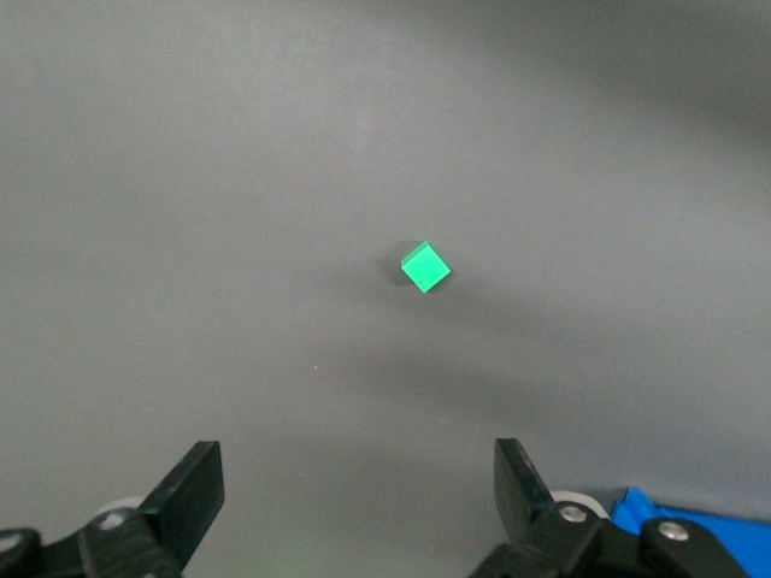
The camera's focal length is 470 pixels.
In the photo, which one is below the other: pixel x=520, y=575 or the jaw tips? Pixel x=520, y=575.
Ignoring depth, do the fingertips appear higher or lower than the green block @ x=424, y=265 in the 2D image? Lower.
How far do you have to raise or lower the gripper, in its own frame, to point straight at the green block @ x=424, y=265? Up 6.4 centimetres.
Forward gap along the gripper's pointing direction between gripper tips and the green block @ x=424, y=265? 32.6 centimetres.
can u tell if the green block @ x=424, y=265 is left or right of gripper Right.
